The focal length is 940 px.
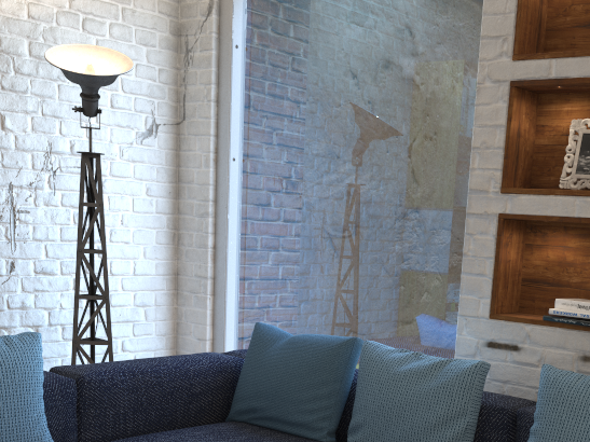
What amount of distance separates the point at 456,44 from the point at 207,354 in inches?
61.0

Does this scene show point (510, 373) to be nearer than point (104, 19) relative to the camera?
Yes

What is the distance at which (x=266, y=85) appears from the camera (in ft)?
15.0

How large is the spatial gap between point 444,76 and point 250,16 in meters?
1.14

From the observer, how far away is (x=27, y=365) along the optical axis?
9.70ft

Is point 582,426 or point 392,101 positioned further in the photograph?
point 392,101

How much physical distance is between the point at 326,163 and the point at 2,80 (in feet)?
4.43

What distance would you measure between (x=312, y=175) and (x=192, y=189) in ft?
2.30

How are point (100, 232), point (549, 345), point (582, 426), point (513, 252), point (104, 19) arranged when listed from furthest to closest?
point (104, 19) > point (100, 232) > point (513, 252) > point (549, 345) > point (582, 426)

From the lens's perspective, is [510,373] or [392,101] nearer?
[510,373]

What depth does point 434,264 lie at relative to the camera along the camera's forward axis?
3887mm

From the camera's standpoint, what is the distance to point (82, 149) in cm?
446

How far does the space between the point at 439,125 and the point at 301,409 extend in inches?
50.9

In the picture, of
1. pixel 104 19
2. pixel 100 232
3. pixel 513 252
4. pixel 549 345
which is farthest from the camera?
pixel 104 19

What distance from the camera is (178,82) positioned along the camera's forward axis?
484 centimetres

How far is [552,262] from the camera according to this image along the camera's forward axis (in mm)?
3403

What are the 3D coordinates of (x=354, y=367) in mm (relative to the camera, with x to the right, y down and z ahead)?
(212, 522, 3421)

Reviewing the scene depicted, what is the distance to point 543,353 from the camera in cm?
321

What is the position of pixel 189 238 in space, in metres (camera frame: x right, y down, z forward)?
(-0.51, 0.09, 4.78)

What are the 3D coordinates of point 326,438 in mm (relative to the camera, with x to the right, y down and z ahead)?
(105, 767, 3325)

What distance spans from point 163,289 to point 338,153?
1.17m

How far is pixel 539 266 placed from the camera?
3440 mm

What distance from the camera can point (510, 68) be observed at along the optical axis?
3378 mm
